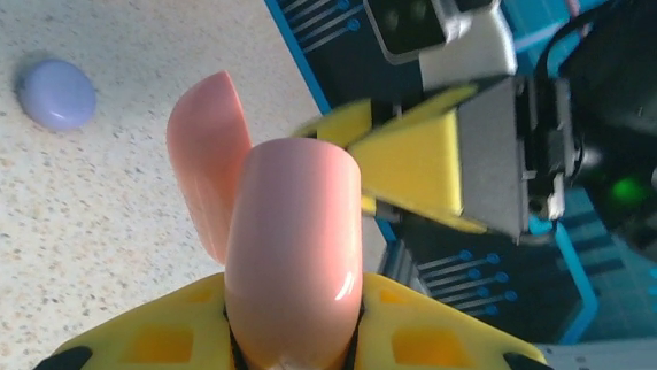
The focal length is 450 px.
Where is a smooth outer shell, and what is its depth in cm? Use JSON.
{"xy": [293, 261], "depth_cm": 6.0}
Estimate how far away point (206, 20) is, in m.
0.513
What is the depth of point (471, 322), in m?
0.069
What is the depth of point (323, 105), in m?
0.742
